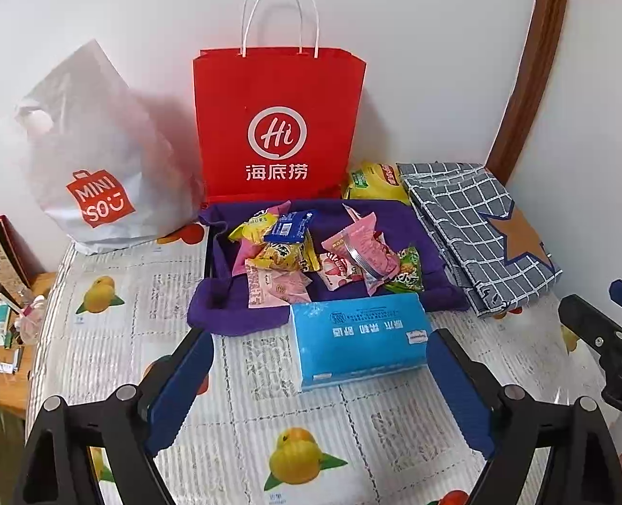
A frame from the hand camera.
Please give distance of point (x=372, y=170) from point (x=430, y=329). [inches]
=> roughly 13.6 inches
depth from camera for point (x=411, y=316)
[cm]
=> roughly 31.1 centimeters
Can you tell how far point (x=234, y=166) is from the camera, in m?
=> roughly 0.420 meters
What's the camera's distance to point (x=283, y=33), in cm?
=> roughly 37.2 centimeters
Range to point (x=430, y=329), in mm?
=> roughly 304 millimeters
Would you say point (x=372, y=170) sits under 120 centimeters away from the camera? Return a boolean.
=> true
